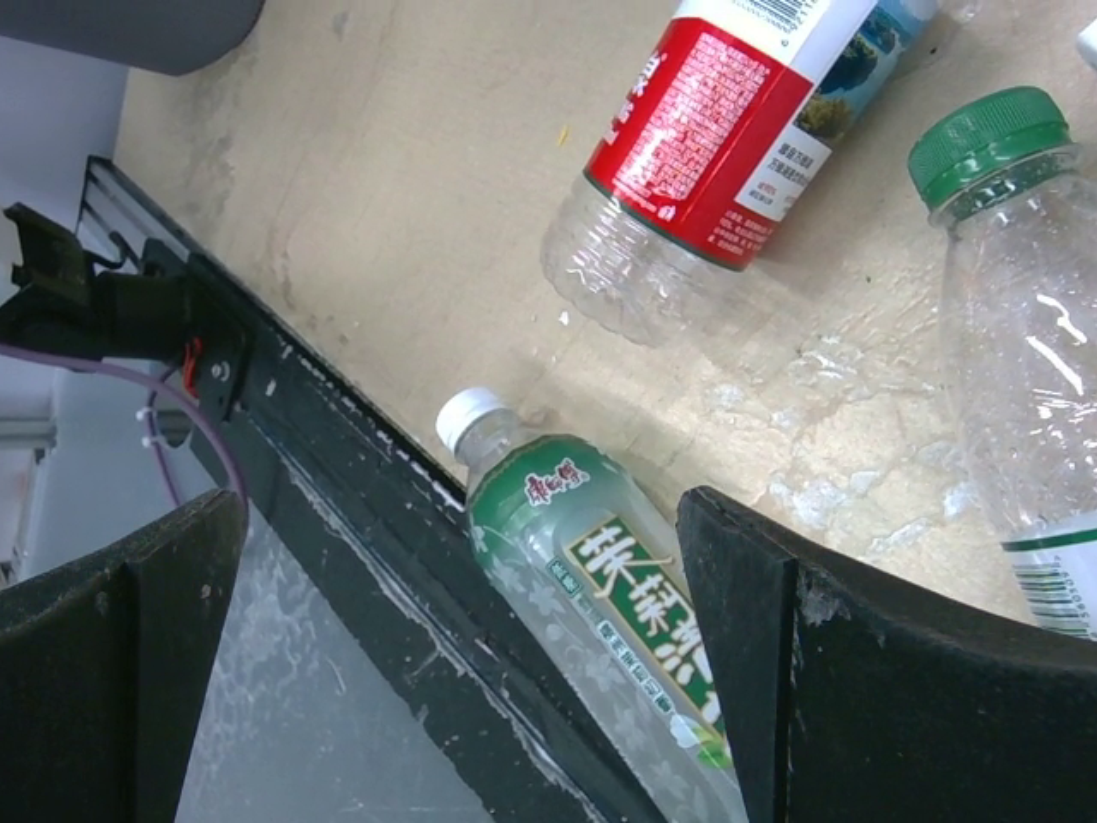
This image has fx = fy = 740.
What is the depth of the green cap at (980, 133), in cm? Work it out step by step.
True size: about 1.7 cm
Edge pixels: (967, 105), (998, 170)
Size in the image = sqrt((998 - 967)^2 + (170 - 105)^2) = 72 px
Distance from the camera = focal length * true size / size in the image = 740 * 1.7 / 72 = 17.5 cm
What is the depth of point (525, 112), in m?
0.33
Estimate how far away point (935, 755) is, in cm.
6.8
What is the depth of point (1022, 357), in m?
0.16
